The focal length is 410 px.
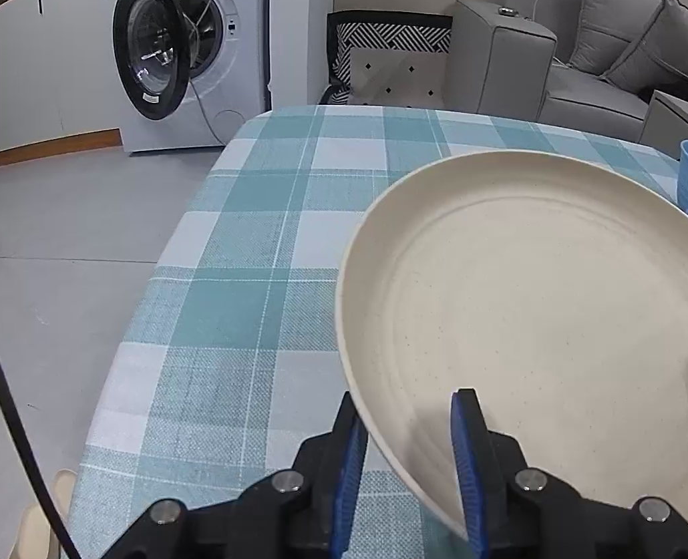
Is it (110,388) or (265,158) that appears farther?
(265,158)

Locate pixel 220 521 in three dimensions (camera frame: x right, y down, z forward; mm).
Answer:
(-27, 48, 70)

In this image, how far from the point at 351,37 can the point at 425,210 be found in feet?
5.654

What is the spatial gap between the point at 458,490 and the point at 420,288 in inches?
2.96

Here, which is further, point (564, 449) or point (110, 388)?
point (110, 388)

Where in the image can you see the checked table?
[254,280]

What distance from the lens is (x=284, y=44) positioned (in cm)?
116.7

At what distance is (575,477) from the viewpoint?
0.354 feet

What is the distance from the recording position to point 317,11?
1.211 metres

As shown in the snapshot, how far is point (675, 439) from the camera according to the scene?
4.23 inches

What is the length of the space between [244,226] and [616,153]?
0.507 m

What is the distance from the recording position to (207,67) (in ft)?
3.900

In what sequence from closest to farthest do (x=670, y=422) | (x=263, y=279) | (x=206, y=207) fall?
(x=670, y=422) < (x=263, y=279) < (x=206, y=207)

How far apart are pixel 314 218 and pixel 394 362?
0.226 meters

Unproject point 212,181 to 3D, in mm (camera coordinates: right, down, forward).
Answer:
(-135, -98, 392)

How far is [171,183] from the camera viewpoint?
1271 mm

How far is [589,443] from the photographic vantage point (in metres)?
0.114

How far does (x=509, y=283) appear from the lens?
0.156 metres
